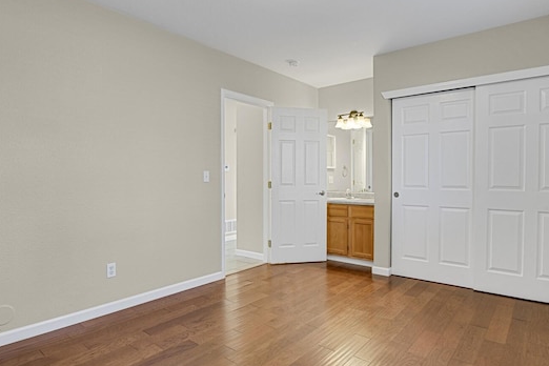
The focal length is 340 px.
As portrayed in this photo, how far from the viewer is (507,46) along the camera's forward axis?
3139mm

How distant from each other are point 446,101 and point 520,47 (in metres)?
0.76

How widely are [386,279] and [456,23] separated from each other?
272 centimetres

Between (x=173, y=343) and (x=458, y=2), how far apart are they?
3.44m

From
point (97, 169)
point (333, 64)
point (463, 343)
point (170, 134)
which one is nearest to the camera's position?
point (463, 343)

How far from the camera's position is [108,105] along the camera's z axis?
298 centimetres

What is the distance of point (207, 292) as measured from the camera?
3.49 meters

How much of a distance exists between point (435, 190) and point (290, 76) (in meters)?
2.52

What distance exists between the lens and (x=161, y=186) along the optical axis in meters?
3.37

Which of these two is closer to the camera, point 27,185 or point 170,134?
point 27,185

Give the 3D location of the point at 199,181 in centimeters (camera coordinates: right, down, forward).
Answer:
(-80, -2, 371)

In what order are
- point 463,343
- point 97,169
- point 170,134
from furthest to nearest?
point 170,134 → point 97,169 → point 463,343

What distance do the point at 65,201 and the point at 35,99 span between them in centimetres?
78

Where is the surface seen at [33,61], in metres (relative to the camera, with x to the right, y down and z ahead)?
(-1.76, -0.89, 2.56)

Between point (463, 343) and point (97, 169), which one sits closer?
point (463, 343)

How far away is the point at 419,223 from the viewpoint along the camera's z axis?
3.77m

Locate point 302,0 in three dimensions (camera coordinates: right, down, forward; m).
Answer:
(0.23, -1.48, 2.76)

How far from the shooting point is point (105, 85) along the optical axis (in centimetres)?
296

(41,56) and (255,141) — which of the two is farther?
(255,141)

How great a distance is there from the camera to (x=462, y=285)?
11.5 ft

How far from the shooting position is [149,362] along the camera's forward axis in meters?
2.19

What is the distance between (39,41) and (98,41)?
0.44 m

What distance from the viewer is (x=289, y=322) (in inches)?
108
